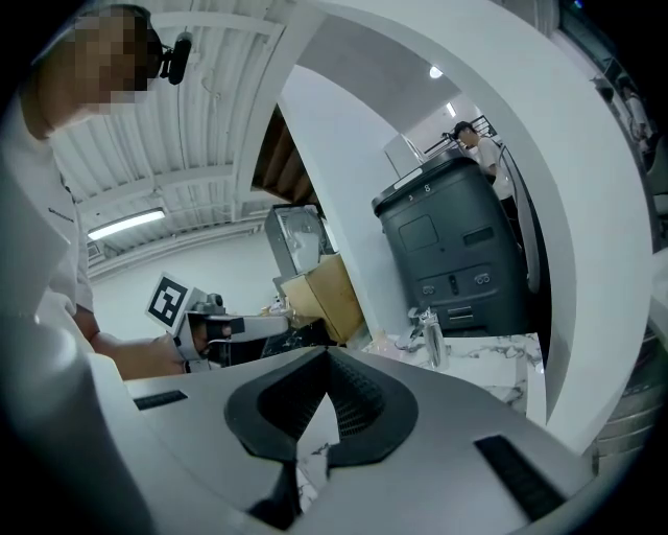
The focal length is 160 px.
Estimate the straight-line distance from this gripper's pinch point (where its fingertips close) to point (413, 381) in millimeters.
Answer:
65

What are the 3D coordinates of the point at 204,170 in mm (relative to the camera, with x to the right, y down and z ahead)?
(-1632, -1252, 1501)

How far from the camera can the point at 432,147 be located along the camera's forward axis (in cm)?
397.3

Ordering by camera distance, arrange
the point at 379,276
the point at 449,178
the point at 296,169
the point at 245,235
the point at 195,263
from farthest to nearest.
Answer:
the point at 245,235
the point at 195,263
the point at 296,169
the point at 379,276
the point at 449,178

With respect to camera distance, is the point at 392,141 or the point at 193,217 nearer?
the point at 392,141

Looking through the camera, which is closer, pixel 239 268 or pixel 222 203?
pixel 222 203

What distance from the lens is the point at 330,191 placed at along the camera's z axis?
88.4 cm

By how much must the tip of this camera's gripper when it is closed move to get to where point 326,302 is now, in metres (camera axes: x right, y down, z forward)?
(-0.023, 0.136, 0.761)

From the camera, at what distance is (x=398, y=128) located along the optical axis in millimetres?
3688

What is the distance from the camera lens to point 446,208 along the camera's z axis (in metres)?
0.51

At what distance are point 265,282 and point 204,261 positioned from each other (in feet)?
4.53

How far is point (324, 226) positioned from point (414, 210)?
4.778 feet

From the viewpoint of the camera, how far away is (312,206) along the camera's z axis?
75.61 inches

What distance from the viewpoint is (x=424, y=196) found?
1.848 ft

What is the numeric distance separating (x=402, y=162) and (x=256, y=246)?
3150 mm

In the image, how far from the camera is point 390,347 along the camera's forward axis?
45.7 cm

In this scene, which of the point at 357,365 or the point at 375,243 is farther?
the point at 375,243

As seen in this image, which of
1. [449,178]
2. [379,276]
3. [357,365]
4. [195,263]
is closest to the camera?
[357,365]

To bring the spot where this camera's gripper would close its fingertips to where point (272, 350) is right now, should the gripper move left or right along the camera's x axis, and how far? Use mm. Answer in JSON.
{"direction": "left", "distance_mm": 285}

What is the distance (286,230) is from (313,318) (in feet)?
3.59

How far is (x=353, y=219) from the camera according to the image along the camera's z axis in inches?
36.56

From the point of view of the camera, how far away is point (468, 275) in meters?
0.50

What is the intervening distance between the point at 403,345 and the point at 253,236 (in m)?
3.71

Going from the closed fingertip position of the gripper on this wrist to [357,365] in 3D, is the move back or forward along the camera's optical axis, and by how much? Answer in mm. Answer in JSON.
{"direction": "back", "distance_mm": 25}

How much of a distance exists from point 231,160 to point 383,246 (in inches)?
86.94

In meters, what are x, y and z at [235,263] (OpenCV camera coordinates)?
(-2.022, -0.099, 3.025)

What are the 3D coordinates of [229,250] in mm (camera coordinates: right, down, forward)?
(-2190, -391, 3025)
